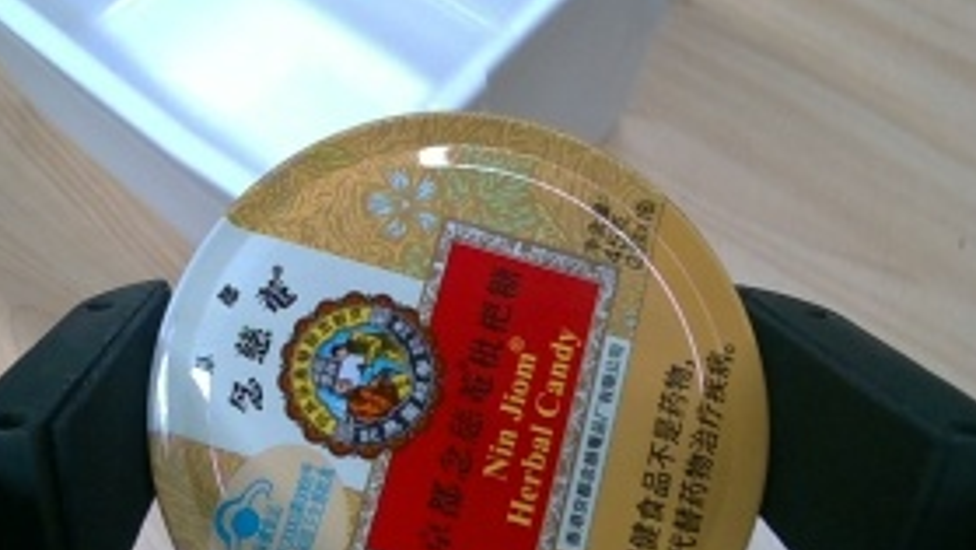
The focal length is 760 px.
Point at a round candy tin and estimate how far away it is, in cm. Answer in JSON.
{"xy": [460, 390], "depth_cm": 8.3}
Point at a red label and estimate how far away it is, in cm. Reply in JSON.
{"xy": [470, 481], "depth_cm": 8.1}
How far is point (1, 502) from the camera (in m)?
0.066
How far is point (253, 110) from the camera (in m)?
0.319
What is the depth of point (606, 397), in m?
0.083
